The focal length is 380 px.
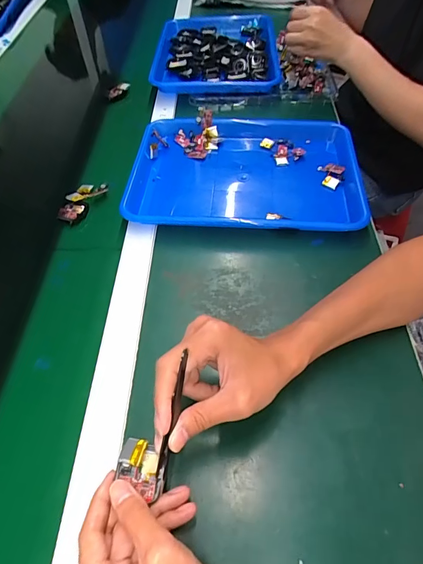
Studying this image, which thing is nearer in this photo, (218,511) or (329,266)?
(218,511)

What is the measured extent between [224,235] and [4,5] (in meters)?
1.03

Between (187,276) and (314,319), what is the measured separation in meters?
0.18

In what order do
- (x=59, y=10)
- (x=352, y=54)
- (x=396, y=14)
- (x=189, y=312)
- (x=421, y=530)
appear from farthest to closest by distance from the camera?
(x=59, y=10), (x=396, y=14), (x=352, y=54), (x=189, y=312), (x=421, y=530)

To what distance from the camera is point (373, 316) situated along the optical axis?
0.38 m

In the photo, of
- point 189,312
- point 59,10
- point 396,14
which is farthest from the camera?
point 59,10

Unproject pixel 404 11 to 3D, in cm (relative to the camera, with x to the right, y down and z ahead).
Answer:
(35.5, -49.7, 69.9)

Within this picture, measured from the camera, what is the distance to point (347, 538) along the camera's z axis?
1.002 ft

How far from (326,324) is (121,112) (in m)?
0.63

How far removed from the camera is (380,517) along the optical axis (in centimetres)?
31.3

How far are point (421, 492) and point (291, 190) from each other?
15.97 inches

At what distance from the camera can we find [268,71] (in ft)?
2.44

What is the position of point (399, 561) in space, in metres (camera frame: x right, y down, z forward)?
(0.146, 0.218, 0.296)

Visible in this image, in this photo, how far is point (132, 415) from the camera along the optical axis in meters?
0.37

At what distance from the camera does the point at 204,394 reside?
1.066ft

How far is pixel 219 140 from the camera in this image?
632 mm

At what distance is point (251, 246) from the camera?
52.1 cm

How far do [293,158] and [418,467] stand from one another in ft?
1.47

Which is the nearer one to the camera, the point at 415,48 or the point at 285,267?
the point at 285,267

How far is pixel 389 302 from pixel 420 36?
1.696 ft

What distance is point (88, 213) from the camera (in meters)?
0.57

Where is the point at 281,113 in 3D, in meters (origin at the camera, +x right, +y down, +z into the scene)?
(0.135, -0.324, 0.732)

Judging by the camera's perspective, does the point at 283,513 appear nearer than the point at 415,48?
Yes
